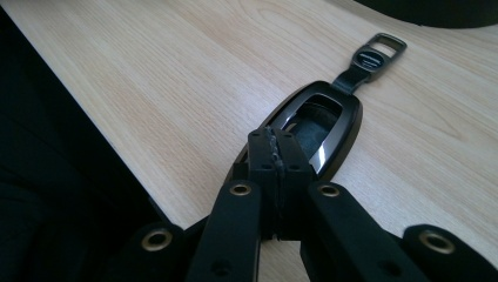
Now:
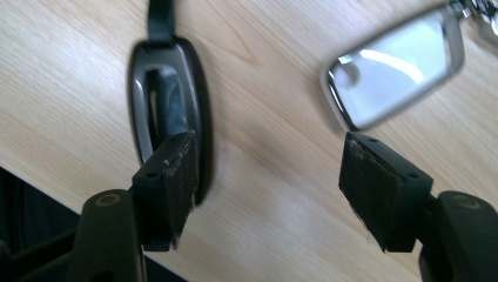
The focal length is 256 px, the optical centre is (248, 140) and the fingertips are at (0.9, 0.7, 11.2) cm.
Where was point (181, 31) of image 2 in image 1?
[360, 96]
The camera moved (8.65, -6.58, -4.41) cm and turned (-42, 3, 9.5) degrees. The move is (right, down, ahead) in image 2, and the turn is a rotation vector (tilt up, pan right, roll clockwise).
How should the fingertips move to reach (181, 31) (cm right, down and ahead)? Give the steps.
Same point in image 1: (360, 96)
Lens distortion: small
Corrected for the turn = (360, 96) rotated by (42, -3, -9.5) degrees = (373, -214)
Shift in y = -214 - 31 = -245 px
Pixels from centre = -214 - 140 = -354 px
Depth = (focal length · move down - pixels from centre · move ahead) / shift = (256 · (-6.58) - (-354) · (-4.41)) / (-245) = (-1684.48 - 1561.14) / (-245) = -3245.62 / (-245) = 13.2 cm
Right of the camera = (x - centre x) · depth / focal length = (181 - 248) · 13.2 / 256 = -3.5 cm
Down from the camera = (y - centre y) · depth / focal length = (31 - 140) · 13.2 / 256 = -5.6 cm
Offset = (right, down, depth) - fingertips = (-3.5, -5.6, 13.2) - (0.9, 0.7, 11.2) = (-4.4, -6.3, 2.0) cm
Between the fingers? no
